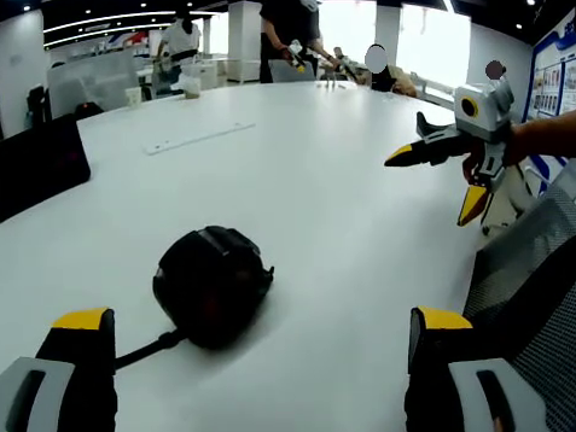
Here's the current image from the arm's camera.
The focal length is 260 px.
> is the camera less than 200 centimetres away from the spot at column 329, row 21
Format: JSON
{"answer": false}
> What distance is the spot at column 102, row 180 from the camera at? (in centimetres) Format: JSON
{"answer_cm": 37.7}
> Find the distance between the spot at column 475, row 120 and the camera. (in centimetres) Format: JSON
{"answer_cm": 23.9}
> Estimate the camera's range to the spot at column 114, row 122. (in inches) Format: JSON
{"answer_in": 26.5}
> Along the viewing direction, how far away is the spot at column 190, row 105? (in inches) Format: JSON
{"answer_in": 33.1}
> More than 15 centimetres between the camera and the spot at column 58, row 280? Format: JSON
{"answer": true}
